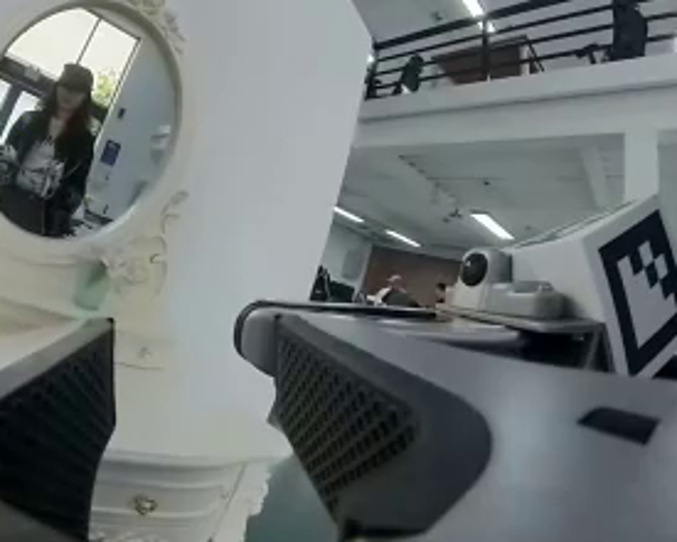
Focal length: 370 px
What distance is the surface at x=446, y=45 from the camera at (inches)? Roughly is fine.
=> approx. 134 inches
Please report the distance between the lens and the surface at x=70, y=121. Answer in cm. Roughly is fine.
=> approx. 61 centimeters
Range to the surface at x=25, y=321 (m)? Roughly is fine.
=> approx. 0.58 meters
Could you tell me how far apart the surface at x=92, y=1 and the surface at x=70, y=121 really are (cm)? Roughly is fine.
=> approx. 29 centimeters
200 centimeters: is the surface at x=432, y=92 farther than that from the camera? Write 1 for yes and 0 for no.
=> 1
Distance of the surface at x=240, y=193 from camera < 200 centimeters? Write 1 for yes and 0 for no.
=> 1
